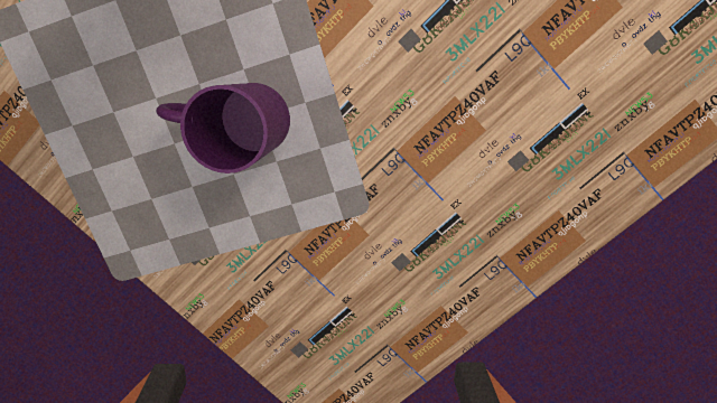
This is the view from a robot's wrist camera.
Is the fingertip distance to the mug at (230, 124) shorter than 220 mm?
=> no
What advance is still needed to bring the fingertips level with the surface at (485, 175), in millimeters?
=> about 330 mm
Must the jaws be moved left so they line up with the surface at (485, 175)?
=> no
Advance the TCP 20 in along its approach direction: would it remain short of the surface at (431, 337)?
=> no
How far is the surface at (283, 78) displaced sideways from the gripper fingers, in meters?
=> 0.049 m to the left
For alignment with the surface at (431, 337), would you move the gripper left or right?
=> right
